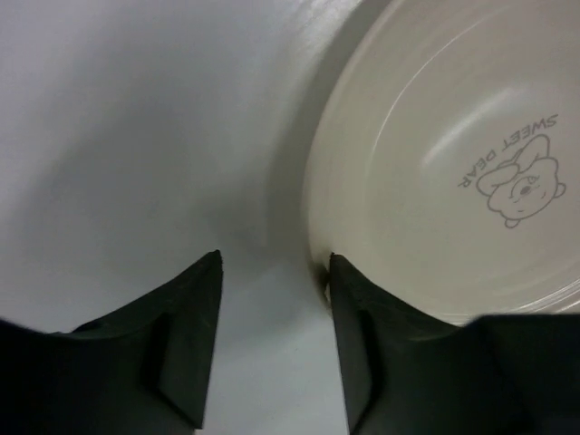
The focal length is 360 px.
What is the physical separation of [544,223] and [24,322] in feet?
0.830

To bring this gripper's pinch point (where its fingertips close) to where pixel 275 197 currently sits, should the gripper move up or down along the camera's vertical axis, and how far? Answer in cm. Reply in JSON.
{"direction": "up", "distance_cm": 2.7}

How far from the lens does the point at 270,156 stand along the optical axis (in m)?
0.141

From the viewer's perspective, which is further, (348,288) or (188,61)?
(188,61)

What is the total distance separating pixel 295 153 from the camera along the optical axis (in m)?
0.141

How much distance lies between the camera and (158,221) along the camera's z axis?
15.0 centimetres

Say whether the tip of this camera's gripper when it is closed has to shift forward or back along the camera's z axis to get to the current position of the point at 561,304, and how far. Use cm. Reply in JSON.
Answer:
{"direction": "forward", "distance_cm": 4.3}

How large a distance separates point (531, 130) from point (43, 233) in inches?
8.18

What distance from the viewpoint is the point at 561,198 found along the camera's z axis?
163 mm

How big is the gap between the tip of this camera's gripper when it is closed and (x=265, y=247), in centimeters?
1.5

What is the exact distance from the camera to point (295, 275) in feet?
0.559

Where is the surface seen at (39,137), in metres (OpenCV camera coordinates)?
(-0.093, -0.030, 0.129)

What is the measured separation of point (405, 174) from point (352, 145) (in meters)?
0.027

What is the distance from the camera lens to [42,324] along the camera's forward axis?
16.9cm

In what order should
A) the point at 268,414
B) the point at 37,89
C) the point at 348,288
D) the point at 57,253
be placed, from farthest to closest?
the point at 268,414, the point at 57,253, the point at 37,89, the point at 348,288

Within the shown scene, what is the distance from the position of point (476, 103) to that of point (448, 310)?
0.104 metres

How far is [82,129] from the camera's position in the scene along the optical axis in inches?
5.10

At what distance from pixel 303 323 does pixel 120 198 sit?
0.353ft

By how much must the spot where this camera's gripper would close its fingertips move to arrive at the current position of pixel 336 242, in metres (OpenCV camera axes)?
(0.026, -0.008, 0.010)

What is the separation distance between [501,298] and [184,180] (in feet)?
0.556

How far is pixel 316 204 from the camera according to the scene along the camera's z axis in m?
0.150

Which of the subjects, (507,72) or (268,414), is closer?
(507,72)

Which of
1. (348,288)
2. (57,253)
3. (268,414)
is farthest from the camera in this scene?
(268,414)

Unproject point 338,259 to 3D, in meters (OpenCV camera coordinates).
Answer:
(0.017, 0.015, 0.132)

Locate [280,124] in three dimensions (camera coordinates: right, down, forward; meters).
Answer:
(-0.005, -0.035, 0.135)

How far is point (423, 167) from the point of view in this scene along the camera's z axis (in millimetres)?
149

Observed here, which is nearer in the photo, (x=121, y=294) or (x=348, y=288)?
(x=348, y=288)
